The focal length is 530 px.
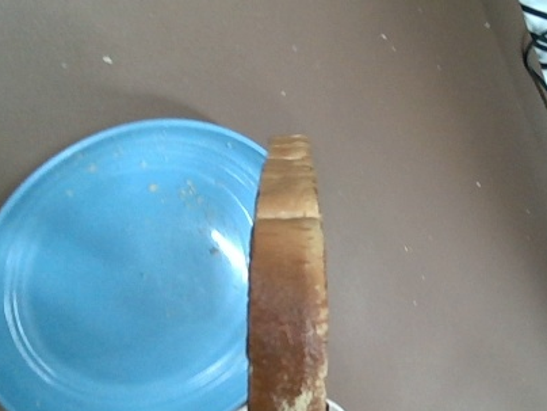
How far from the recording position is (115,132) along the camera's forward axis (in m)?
0.269

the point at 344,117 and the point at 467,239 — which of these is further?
the point at 467,239

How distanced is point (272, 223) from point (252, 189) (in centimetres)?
21.0

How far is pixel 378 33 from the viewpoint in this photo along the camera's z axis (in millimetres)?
370

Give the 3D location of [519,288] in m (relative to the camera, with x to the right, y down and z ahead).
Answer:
(0.274, 0.092, 0.558)

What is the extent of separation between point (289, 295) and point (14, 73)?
0.211m

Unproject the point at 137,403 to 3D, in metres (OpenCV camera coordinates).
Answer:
(-0.085, 0.125, 0.333)

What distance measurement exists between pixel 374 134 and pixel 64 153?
22.0 centimetres

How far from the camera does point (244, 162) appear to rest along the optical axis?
1.062 feet

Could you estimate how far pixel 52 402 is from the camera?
29.8 cm

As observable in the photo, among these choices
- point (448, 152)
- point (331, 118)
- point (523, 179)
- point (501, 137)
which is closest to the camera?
point (331, 118)

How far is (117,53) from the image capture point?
28.6 cm

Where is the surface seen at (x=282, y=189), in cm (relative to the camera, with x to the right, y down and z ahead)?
(0.3, -0.4, 14.5)

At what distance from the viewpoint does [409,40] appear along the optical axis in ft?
1.266

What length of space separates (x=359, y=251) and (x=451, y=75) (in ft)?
0.527

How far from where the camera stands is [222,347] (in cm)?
36.0

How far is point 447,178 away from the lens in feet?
1.467

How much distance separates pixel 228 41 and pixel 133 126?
0.271ft

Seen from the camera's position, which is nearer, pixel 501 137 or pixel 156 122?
pixel 156 122

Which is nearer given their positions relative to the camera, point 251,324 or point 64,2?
point 251,324

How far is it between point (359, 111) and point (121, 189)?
6.93 inches

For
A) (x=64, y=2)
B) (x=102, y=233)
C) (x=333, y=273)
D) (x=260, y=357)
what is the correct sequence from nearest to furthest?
(x=260, y=357), (x=64, y=2), (x=102, y=233), (x=333, y=273)

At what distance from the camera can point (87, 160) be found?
0.918 ft
